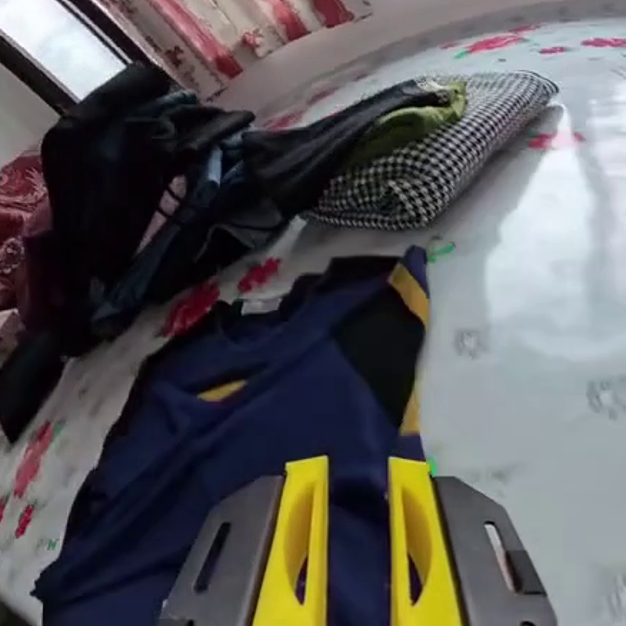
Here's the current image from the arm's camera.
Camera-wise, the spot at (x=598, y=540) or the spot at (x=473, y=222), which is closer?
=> The spot at (x=598, y=540).
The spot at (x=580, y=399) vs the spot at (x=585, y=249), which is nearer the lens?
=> The spot at (x=580, y=399).
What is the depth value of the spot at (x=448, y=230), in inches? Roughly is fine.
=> Roughly 25 inches.
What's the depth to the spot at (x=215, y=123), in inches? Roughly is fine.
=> Roughly 37 inches.
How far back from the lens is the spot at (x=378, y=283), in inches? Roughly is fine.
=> Roughly 24 inches.
